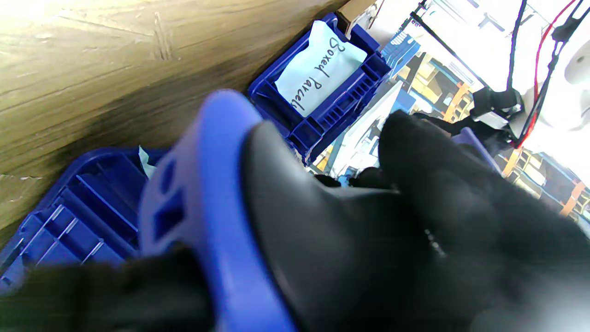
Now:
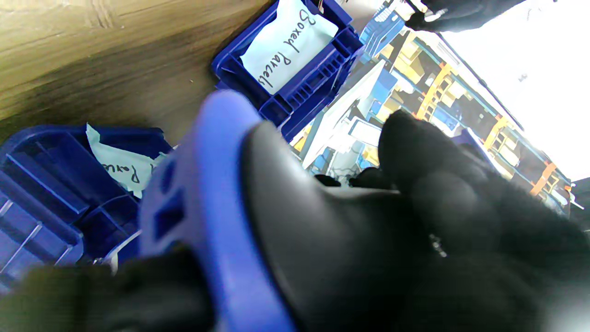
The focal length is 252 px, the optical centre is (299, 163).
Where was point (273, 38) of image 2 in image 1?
[304, 65]
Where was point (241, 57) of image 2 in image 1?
[275, 82]
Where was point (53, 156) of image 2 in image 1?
[110, 176]
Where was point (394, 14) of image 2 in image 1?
[409, 37]
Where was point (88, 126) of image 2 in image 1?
[140, 148]
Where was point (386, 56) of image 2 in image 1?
[403, 77]
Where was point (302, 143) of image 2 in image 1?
[325, 163]
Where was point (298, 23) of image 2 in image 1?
[328, 50]
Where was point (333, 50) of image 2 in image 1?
[362, 74]
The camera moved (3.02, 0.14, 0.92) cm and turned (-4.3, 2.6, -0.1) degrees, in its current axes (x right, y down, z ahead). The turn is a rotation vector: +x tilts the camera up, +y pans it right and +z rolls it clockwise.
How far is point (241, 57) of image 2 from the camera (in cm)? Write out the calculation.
Same point in image 1: (275, 82)
Lens distortion: small
With the camera's turn undone = (275, 82) rotated by (4.3, -2.6, 0.1) degrees = (263, 60)
Disparity in x = 263 - 241 = 22 px
Pixels from centre = 263 - 299 = -36 px
Depth = (focal length · move right - pixels from centre · move ahead) / disparity = (252 · 3.02 - (-36) · 0.92) / 22 = (761.04 - (-33.12)) / 22 = 794.16 / 22 = 36.1 cm
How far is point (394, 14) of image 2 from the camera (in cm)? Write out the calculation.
Same point in image 1: (409, 37)
Lens distortion: small
With the camera's turn undone = (409, 37) rotated by (4.3, -2.6, 0.1) degrees = (400, 15)
Disparity in x = 400 - 394 = 6 px, too small to triangulate
Estimated depth ≈ 105.2 cm
